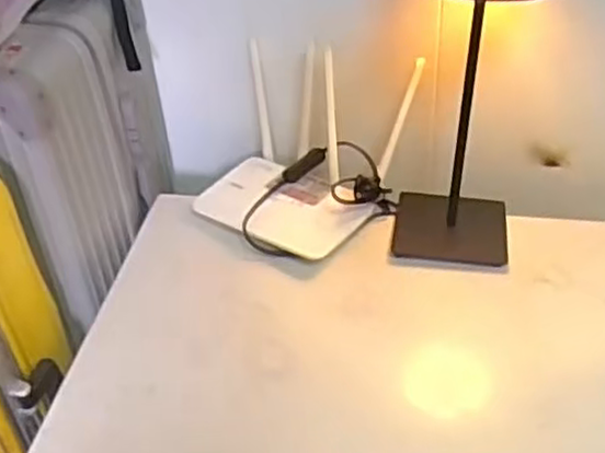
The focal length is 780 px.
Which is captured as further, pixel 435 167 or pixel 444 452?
pixel 435 167

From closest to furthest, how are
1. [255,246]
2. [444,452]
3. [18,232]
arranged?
[444,452]
[18,232]
[255,246]

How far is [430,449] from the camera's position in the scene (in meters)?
0.714

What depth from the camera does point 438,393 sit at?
0.753 meters

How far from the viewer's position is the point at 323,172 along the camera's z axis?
938mm

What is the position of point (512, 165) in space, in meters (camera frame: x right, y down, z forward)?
(0.253, -0.073, 0.936)

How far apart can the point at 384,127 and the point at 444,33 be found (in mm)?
126

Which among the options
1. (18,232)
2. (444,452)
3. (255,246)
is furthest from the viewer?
(255,246)

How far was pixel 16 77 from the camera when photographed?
2.413 ft

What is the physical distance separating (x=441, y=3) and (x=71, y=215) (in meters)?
0.457

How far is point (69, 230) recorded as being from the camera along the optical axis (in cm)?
83.8

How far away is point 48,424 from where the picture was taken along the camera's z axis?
0.716 m

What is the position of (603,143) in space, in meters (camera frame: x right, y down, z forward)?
(0.363, -0.100, 0.932)

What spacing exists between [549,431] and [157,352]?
37.9 cm

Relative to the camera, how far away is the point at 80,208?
2.767 feet

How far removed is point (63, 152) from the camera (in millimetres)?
798

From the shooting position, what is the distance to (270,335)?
797 mm

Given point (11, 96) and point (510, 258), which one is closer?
point (11, 96)

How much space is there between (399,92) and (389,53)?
0.155 feet

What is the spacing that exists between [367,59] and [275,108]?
0.467ft

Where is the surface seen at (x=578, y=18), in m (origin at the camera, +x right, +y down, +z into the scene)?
(0.314, -0.238, 0.882)

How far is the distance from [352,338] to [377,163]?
228mm
